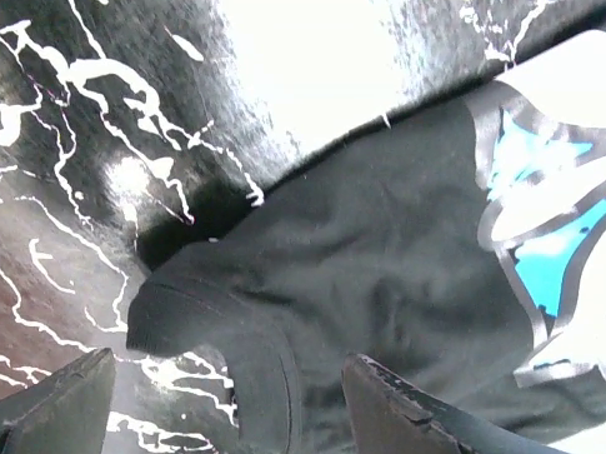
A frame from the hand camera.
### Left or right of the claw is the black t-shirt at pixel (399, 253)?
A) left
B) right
B) right

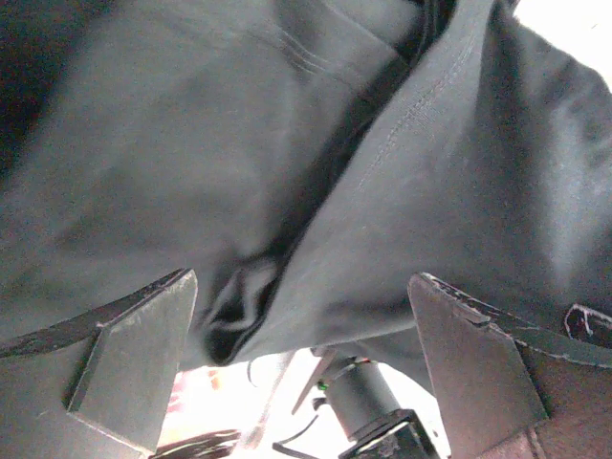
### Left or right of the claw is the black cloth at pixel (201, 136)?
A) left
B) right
A) left

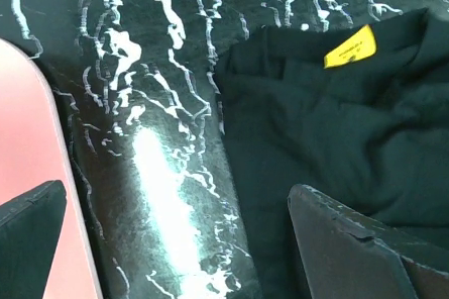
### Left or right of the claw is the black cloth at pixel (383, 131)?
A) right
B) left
A) right

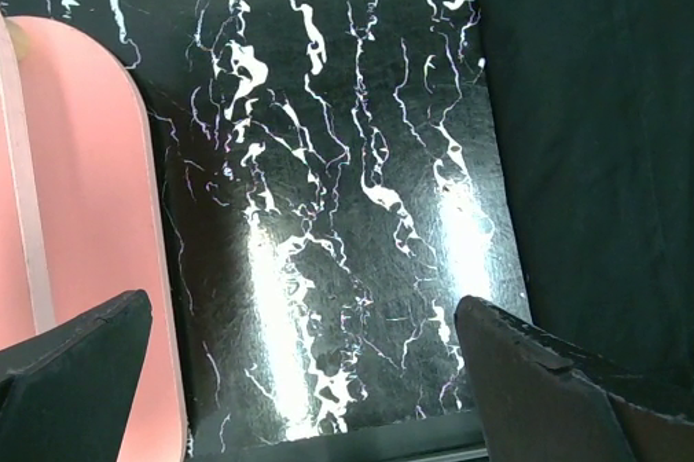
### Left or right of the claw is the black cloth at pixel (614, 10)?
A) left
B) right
B) right

